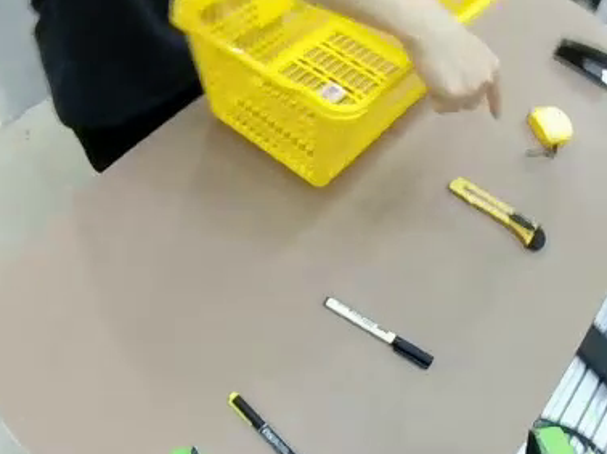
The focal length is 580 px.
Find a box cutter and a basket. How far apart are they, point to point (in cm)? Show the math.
Box cutter: at (498, 214), depth ≈ 72.9 cm
Basket: at (305, 64), depth ≈ 80.6 cm
Gap in the image plane ≈ 33.8 cm
Depth gap = 80.6 - 72.9 = 7.7 cm
Total distance = √(gap in the image plane² + depth gap²) = √(33.8² + 7.7²) = 34.7 cm
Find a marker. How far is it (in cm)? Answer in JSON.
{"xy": [378, 332], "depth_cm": 63.8}
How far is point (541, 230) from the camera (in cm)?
72.1
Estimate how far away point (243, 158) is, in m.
0.726
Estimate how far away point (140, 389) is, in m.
0.583
